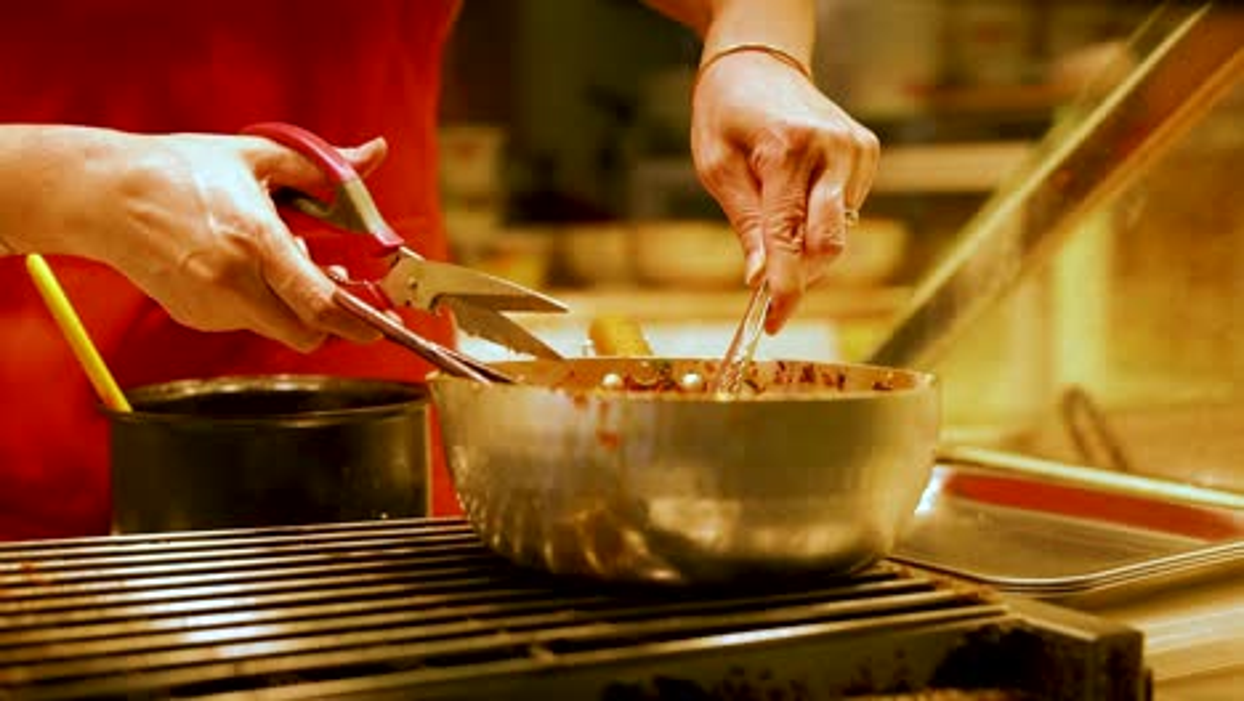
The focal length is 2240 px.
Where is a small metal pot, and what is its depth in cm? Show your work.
Location: (267, 452)
Opposite edges: (112, 463), (426, 442)
Span in pixels = sqrt((426 - 112)^2 + (463 - 442)^2) = 315 px
True span ≈ 17.5 cm
Distance = focal length * true span / span in pixels = 2240 * 17.5 / 315 = 124.4 cm
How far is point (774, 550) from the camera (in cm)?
106.5
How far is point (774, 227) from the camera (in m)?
1.341
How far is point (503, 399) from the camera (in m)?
1.075
